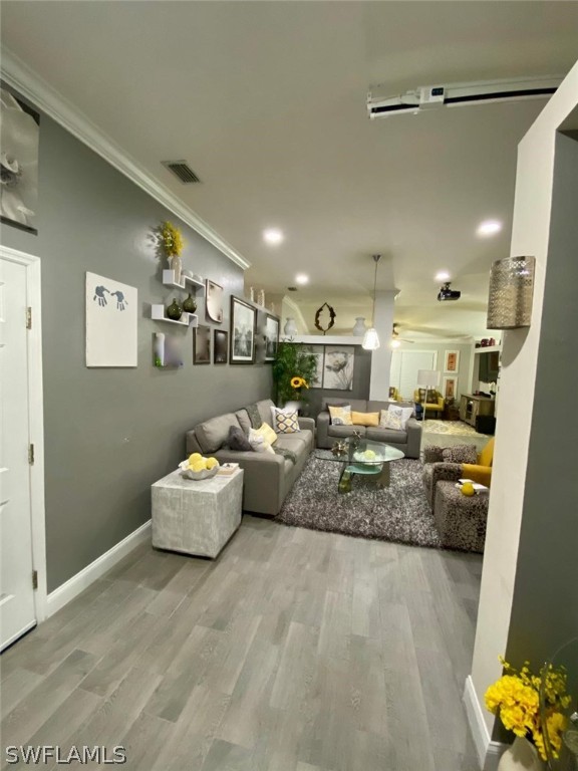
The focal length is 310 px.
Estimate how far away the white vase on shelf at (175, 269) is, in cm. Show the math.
Opposite edges: (175, 255), (176, 284)
Physical span ≈ 24.3 cm
Span in pixels = √((176 - 175)² + (284 - 255)²) = 29 px
Depth = focal length × physical span / span in pixels = 310 × 24.3 / 29 = 259.8 cm
